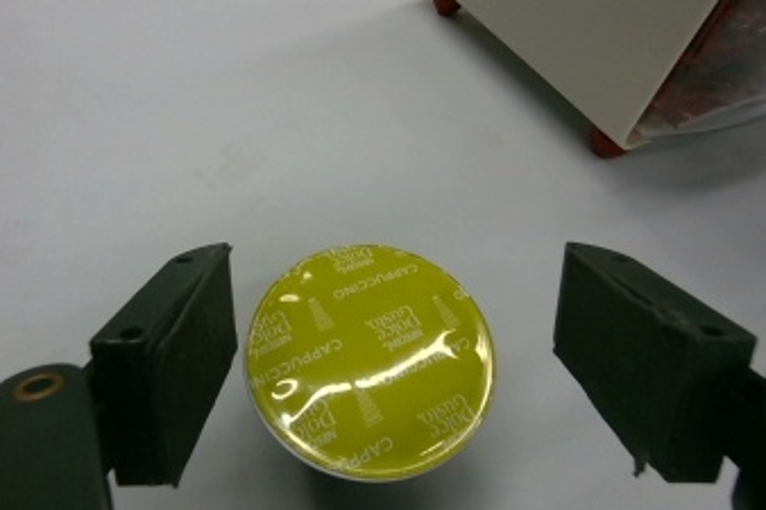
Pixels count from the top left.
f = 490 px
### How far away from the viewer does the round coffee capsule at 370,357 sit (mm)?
102 mm.

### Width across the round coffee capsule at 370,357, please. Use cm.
5.2 cm.

